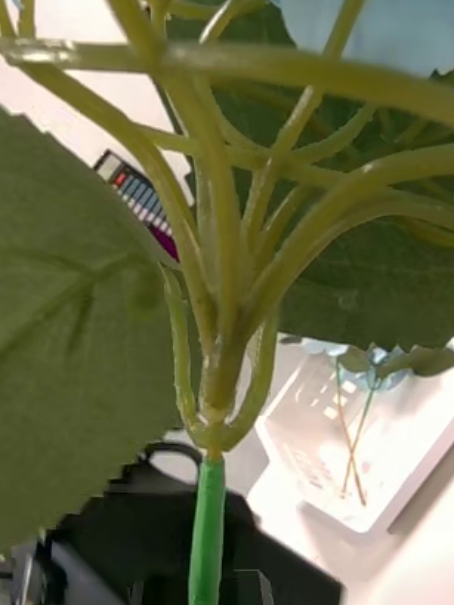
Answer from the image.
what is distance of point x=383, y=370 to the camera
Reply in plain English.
Maybe 31.9 in.
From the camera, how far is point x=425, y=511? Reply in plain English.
Looks like 26.6 in.
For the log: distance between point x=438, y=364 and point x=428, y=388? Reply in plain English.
1.4 in
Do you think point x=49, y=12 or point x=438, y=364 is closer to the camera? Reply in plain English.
Point x=438, y=364 is closer to the camera.
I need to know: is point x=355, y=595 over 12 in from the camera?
Yep.
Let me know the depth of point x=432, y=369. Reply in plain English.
Estimated at 30.9 in.
